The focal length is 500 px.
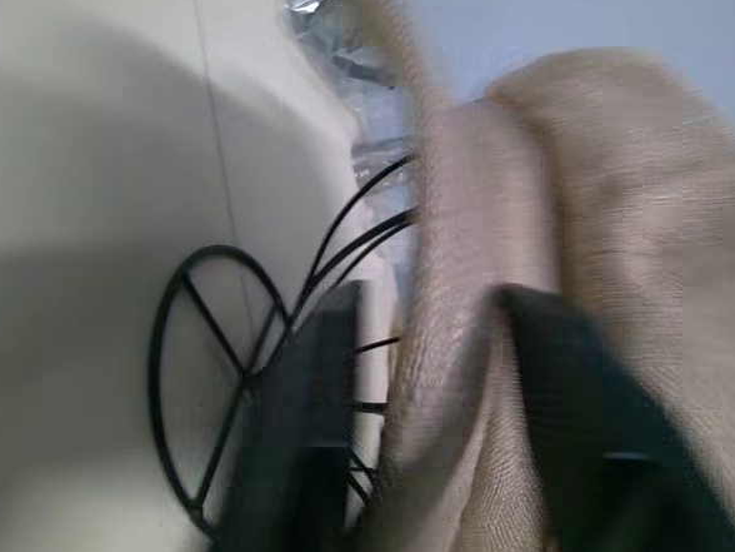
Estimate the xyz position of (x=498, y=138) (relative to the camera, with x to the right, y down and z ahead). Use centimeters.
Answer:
(3.2, -3.3, 12.0)

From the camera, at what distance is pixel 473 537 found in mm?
90

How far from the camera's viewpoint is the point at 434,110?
102 mm

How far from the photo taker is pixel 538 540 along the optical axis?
0.316 ft

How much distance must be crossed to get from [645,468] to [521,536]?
0.041 metres

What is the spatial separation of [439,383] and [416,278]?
0.018 meters

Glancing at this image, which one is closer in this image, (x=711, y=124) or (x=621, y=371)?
(x=621, y=371)

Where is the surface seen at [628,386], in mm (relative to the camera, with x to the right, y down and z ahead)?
(37, 16, 71)

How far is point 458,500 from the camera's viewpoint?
0.284ft

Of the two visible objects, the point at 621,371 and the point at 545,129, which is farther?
the point at 545,129

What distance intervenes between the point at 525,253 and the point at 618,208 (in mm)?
23

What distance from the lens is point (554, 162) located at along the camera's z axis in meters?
0.120

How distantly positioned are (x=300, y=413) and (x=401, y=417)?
19mm

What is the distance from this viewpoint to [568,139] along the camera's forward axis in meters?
0.121

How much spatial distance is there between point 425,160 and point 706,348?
0.226ft

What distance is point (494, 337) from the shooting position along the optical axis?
3.78 inches

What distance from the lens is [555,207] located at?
11.5cm

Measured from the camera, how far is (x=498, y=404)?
94 mm

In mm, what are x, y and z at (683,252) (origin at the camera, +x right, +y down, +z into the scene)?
(68, -5, 106)

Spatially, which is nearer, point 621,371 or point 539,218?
point 621,371

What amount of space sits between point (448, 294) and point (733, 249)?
0.225 feet
